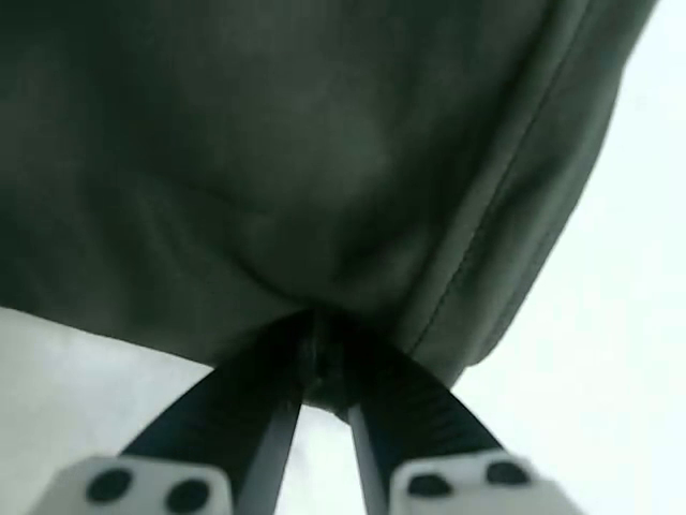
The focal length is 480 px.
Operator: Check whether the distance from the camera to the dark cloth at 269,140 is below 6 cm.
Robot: nope
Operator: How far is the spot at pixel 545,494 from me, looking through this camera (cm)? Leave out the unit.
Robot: 7.3
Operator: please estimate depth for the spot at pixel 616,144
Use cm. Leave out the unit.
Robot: 13.0
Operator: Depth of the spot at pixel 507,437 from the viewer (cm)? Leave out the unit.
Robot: 14.2
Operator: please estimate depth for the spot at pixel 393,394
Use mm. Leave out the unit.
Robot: 99
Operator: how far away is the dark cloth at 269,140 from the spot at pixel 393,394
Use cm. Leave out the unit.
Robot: 7.1
